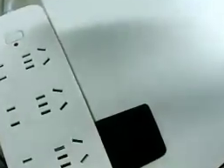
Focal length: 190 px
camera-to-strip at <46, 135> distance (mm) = 121
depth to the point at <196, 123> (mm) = 179
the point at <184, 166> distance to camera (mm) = 154
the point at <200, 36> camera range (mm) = 252
